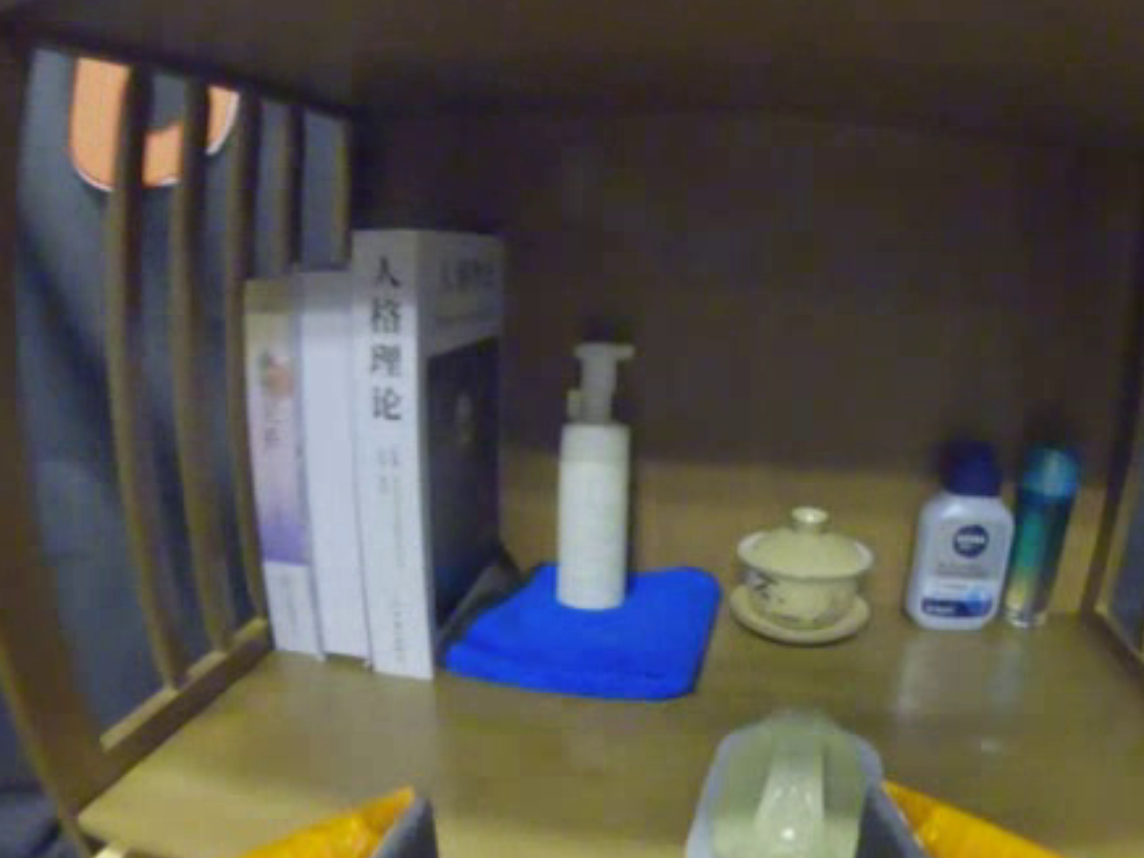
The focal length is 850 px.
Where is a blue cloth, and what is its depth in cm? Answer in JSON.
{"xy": [594, 654], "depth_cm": 44.3}
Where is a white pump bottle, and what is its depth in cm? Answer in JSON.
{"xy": [594, 470], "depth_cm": 50.6}
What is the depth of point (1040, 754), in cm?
37.1
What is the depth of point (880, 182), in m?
0.49
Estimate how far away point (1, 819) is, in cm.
86.4
